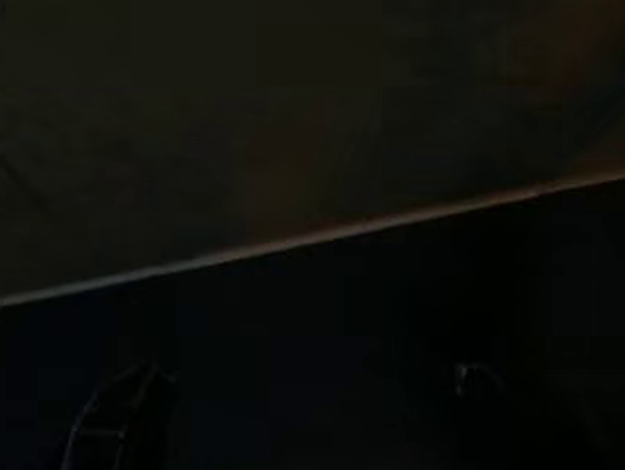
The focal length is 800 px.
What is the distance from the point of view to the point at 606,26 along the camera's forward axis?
0.431m

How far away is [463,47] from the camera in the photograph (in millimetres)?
421

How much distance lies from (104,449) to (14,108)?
335mm

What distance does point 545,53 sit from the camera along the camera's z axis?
0.446 m

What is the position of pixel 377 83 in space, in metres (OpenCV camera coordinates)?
(0.034, -0.081, 0.436)

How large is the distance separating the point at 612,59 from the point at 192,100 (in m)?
0.240

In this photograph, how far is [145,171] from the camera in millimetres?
482

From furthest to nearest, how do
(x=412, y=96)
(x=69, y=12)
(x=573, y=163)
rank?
1. (x=573, y=163)
2. (x=412, y=96)
3. (x=69, y=12)

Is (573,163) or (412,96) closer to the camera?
(412,96)

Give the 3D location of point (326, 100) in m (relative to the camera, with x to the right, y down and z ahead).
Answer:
(0.007, -0.073, 0.443)

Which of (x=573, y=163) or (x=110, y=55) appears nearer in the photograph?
(x=110, y=55)

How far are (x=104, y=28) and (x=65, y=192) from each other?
0.171m

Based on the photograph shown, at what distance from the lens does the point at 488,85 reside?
468 mm

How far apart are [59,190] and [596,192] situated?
1.658ft

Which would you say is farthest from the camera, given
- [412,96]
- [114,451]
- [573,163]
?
[573,163]

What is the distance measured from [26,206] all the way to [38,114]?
0.118 metres

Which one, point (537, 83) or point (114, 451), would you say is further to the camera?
point (537, 83)

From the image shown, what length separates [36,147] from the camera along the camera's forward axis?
423 mm

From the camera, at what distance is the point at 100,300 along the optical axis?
0.747 metres

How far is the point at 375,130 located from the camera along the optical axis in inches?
19.50

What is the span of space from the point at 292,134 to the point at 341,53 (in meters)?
0.086

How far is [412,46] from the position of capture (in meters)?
0.408

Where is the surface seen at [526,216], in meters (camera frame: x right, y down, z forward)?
(0.197, -0.017, 0.762)
